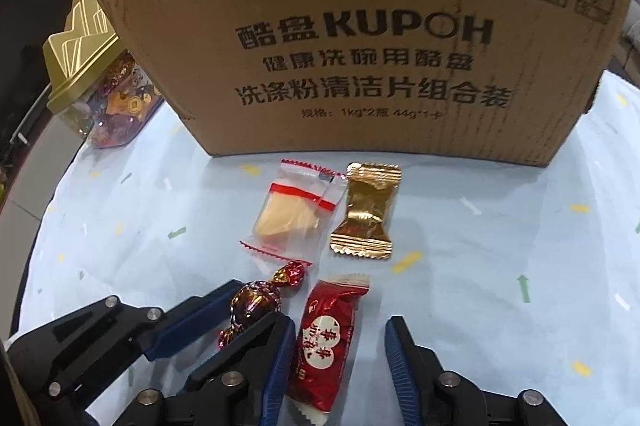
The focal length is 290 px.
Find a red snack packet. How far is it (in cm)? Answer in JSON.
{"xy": [324, 341], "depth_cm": 11.2}
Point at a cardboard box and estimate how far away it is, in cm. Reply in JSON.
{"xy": [467, 39], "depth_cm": 8.3}
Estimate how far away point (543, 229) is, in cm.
13.2
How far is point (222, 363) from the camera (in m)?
0.096
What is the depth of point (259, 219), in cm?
15.4
